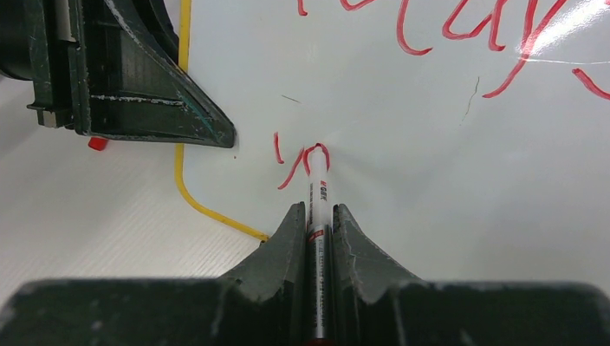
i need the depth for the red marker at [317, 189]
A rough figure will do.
161mm
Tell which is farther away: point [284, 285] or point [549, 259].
Point [549, 259]
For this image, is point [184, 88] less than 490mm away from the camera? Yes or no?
Yes
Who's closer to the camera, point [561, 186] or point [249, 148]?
Point [561, 186]
